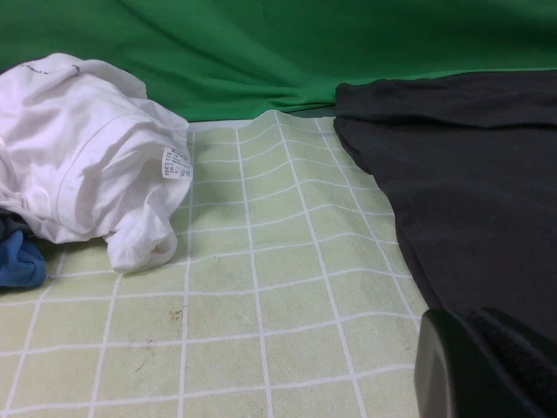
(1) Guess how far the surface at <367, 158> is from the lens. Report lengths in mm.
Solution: Approximately 482 mm
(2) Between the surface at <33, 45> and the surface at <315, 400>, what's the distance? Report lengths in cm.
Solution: Approximately 51.7 cm
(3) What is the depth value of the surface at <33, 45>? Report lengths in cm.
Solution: Approximately 58.7 cm
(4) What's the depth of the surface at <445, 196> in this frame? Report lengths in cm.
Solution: Approximately 42.4 cm
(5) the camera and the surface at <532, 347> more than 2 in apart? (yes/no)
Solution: Yes
